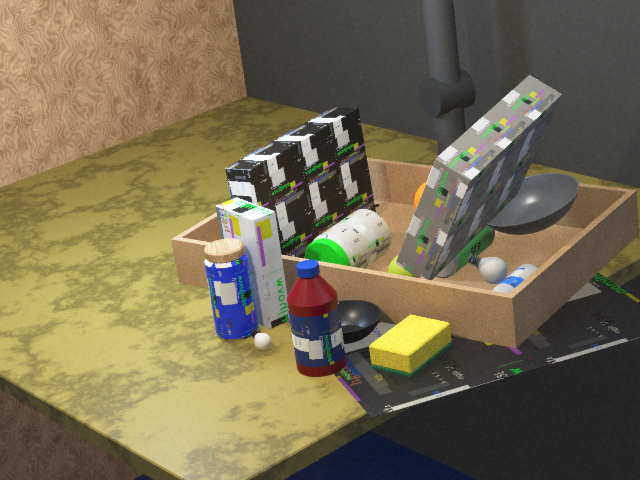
the bulb at (x=261, y=339) distance to camera: 7 feet
the jar at (x=352, y=241) distance to camera: 7 feet
the surface at (x=497, y=30) distance to camera: 8 feet
the bowl at (x=537, y=204) distance to camera: 7 feet
the bottle at (x=315, y=323) distance to camera: 6 feet
